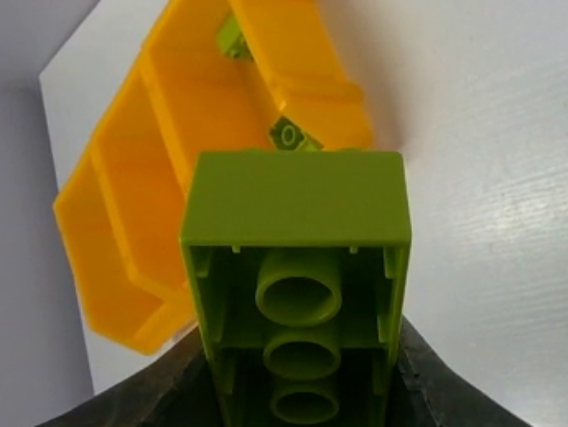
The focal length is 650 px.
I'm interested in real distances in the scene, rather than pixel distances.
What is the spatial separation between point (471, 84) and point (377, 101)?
0.241ft

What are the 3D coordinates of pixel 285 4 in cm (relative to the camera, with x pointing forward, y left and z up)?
(44.1, -0.2, 14.0)

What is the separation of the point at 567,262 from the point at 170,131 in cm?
29.0

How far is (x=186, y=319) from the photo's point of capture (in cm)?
58.1

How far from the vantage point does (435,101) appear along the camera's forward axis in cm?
38.9

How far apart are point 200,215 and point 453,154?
309 mm

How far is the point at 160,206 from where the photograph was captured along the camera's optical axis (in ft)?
1.911

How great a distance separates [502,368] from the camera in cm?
36.3

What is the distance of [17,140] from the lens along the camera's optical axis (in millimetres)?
920

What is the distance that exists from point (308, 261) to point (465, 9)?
31.4 centimetres

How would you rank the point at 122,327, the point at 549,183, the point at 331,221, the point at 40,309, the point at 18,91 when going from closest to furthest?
1. the point at 331,221
2. the point at 549,183
3. the point at 122,327
4. the point at 40,309
5. the point at 18,91

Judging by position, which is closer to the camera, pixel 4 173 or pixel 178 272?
pixel 178 272

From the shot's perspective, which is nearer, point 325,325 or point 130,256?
point 325,325

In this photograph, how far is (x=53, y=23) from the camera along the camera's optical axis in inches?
30.58

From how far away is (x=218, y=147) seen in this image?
487mm

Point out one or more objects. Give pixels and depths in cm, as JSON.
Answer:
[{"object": "lime green brick", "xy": [295, 210], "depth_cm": 9.5}]

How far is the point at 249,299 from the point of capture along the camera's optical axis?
11.0cm

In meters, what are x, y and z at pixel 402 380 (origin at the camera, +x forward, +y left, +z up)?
(0.101, -0.019, -0.027)
